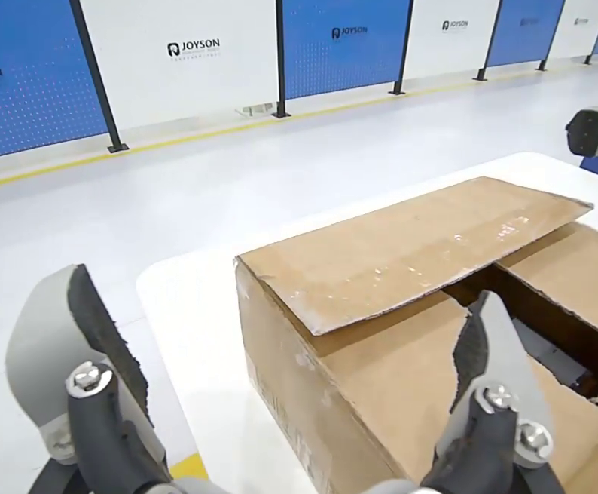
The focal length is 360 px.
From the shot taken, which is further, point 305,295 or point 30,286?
point 30,286

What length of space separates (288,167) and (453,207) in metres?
2.165

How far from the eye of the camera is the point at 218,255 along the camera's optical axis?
0.547 metres

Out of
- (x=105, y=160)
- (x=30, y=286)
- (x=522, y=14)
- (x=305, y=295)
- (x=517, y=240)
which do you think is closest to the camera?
(x=305, y=295)

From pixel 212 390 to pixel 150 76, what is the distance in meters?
2.814

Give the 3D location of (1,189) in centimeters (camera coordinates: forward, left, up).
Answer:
(218.9, 187.6, 36.7)

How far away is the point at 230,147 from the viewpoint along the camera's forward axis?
271.4cm

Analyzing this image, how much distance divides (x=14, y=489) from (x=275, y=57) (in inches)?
125.11

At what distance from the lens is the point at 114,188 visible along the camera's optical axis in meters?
2.188

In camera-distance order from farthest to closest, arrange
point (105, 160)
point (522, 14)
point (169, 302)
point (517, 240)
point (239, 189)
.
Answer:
1. point (522, 14)
2. point (105, 160)
3. point (239, 189)
4. point (169, 302)
5. point (517, 240)

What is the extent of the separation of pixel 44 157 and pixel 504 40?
5.128 metres

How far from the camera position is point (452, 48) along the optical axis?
13.806ft

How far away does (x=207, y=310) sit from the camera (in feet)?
1.484

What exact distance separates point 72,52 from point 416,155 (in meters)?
2.393

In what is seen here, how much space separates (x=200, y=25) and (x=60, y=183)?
148.7 centimetres

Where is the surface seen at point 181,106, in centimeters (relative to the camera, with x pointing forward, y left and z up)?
(283.1, 91.0, 108.0)

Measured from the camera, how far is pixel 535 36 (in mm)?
4673

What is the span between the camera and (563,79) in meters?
4.578

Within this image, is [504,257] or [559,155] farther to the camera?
[559,155]

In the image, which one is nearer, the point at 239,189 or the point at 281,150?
the point at 239,189

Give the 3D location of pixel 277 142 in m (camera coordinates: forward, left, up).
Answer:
(2.825, 0.164, 0.796)

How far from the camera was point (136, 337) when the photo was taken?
1257 millimetres

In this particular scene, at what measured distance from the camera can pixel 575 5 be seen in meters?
4.641
